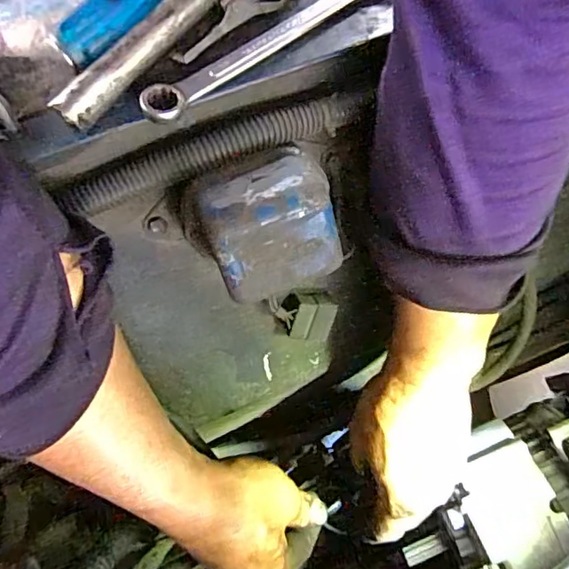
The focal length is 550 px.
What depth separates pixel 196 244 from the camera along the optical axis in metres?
0.307

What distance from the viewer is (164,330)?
1.214ft

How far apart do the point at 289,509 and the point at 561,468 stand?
21.0cm

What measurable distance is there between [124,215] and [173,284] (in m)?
0.061

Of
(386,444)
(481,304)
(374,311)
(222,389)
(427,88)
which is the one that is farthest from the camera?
(374,311)

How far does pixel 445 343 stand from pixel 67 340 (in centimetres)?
21.0

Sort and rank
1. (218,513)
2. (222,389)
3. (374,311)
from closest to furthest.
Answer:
(218,513), (222,389), (374,311)

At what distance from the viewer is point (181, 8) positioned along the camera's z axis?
272 mm

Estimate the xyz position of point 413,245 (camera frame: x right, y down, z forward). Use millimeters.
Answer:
(70, -21, 292)

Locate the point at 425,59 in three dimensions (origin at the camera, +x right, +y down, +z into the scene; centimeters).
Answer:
(6.1, -9.7, 22.8)

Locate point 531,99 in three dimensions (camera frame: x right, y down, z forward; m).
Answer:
(0.106, -0.079, 0.226)

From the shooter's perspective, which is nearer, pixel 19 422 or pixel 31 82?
pixel 19 422

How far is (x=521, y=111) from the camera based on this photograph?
229 millimetres

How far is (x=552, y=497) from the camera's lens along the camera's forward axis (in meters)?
0.406

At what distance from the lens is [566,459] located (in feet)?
1.364

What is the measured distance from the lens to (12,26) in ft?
0.957

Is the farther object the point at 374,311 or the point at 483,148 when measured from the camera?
the point at 374,311

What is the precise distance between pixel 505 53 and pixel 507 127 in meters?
0.033

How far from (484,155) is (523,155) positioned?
0.058 feet

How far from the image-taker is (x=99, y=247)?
26.2cm

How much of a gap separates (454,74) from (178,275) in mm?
207

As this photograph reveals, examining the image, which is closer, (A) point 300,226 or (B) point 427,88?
(B) point 427,88

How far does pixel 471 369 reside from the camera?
0.356 m
